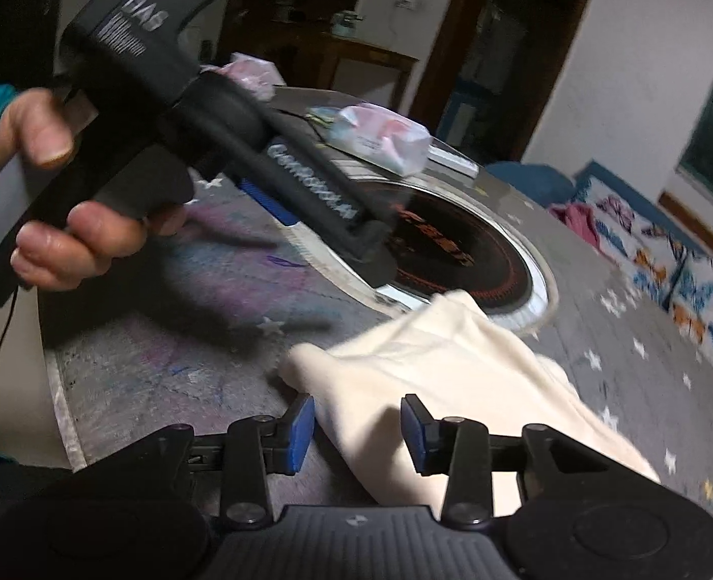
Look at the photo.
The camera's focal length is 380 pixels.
the spot at (x=556, y=312)-the spot at (x=325, y=163) closer to camera - The spot at (x=325, y=163)
the spot at (x=325, y=163) to the spot at (x=243, y=154) dist - 1.0 in
lens-to-spot at (x=243, y=154) distance - 4.1 in
lens-to-spot at (x=432, y=4) distance - 75.4 in
